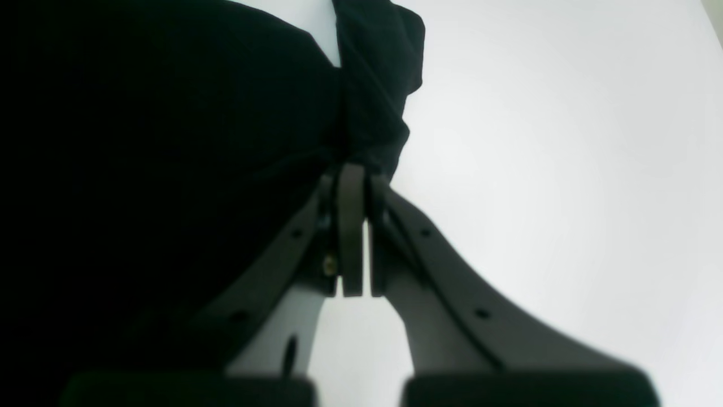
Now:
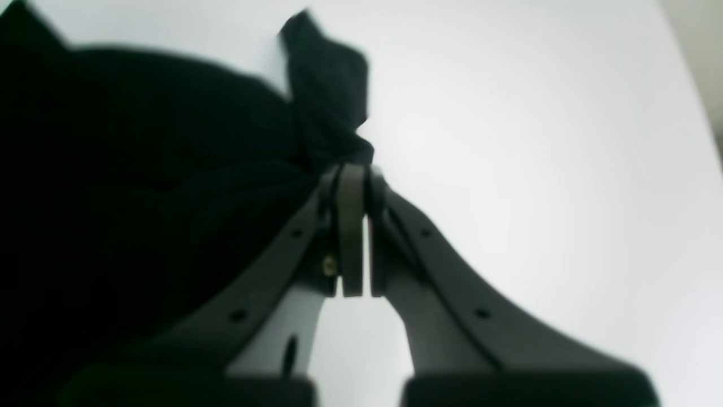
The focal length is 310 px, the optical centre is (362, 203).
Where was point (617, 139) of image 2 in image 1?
[678, 124]
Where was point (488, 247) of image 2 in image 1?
[536, 227]
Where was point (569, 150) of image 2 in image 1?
[627, 131]
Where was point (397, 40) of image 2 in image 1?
[449, 0]
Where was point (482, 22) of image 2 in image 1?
out of view
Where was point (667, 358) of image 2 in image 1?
[714, 355]
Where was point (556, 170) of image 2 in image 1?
[612, 151]
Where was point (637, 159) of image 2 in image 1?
[698, 146]
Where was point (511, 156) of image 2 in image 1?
[565, 133]
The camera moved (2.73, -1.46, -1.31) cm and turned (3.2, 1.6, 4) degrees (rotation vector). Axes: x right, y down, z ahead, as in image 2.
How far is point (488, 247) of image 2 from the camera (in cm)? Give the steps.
Match in image 1: (536, 227)
Lens distortion: small
With the camera's turn undone = (536, 227) rotated by (-3.2, -1.6, -4) degrees = (527, 232)
Shift in x = 527 - 488 = 39 px
Pixels from centre = 527 - 362 = 165 px
Depth = (focal length × move right - pixels from centre × move ahead) / shift = (310 × 2.73 - 165 × (-1.31)) / 39 = (846.3 - (-216.15)) / 39 = 1062.45 / 39 = 27.2 cm
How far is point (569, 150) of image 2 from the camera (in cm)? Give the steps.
Match in image 1: (627, 131)
Lens distortion: small
With the camera's turn undone = (627, 131) rotated by (-3.2, -1.6, -4) degrees = (604, 133)
Shift in x = 604 - 569 = 35 px
Pixels from centre = 604 - 362 = 242 px
Depth = (focal length × move right - pixels from centre × move ahead) / shift = (310 × 2.73 - 242 × (-1.31)) / 35 = (846.3 - (-317.02)) / 35 = 1163.32 / 35 = 33.2 cm
